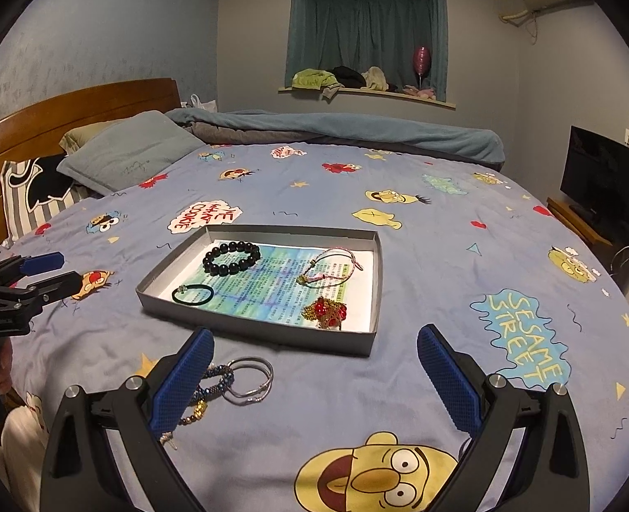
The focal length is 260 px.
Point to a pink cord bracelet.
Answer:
(333,269)

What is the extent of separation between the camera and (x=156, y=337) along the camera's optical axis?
0.800 feet

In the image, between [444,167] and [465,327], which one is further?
[444,167]

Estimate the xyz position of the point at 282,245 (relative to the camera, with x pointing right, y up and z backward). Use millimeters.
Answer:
(-50, 17, -404)

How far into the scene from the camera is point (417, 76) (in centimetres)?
208.6

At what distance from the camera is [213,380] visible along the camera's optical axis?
209 millimetres

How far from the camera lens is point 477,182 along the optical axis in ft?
2.42

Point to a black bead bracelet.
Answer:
[232, 258]

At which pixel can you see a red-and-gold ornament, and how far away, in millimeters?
(327,313), 277 millimeters

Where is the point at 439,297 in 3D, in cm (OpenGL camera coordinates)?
(16.0, -5.3, -29.6)

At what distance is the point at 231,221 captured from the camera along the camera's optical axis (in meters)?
0.49

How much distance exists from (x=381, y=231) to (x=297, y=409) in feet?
1.10

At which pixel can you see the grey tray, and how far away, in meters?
[250, 333], 0.244 meters

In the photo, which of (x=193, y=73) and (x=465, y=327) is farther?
(x=193, y=73)

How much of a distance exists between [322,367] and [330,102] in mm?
2347

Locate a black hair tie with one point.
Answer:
(192,296)

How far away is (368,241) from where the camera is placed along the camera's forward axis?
373 mm

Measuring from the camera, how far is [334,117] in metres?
1.12

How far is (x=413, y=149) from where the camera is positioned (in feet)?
3.45

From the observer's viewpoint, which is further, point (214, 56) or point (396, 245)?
point (214, 56)

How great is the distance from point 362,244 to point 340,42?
112.61 inches

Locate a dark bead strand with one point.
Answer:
(215, 381)

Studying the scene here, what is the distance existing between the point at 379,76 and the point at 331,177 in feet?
6.80
